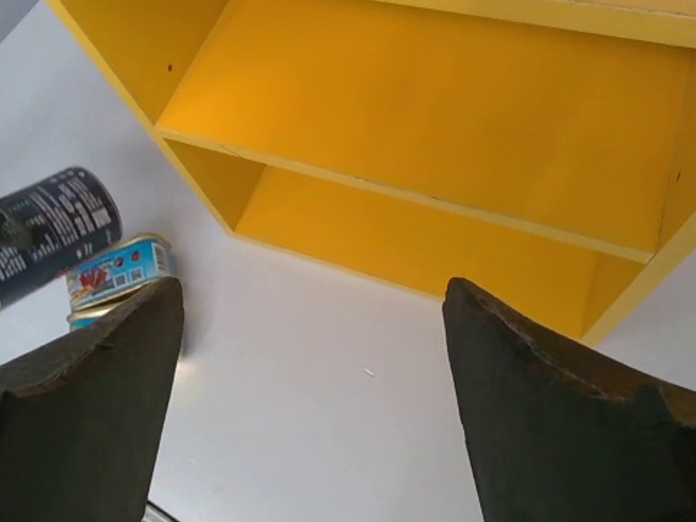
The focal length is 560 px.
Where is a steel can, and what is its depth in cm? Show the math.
Position in the image: (71, 213)
Edge pixels: (8, 196), (56, 276)
Apparent size = √((56 - 8)² + (276 - 196)²) = 93 px
True size ≈ 6.7 cm
Distance from the camera = focal length × true size / apparent size = 560 × 6.7 / 93 = 40.3 cm
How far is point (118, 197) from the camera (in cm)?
61.2
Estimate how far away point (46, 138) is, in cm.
67.1
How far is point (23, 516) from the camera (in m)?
0.067
